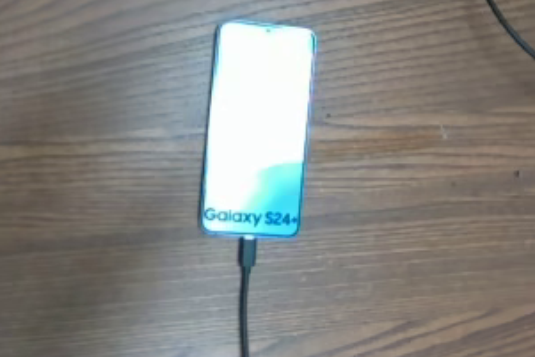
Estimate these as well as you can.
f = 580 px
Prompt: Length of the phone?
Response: around 15.7 centimetres

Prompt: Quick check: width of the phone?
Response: around 7.5 centimetres

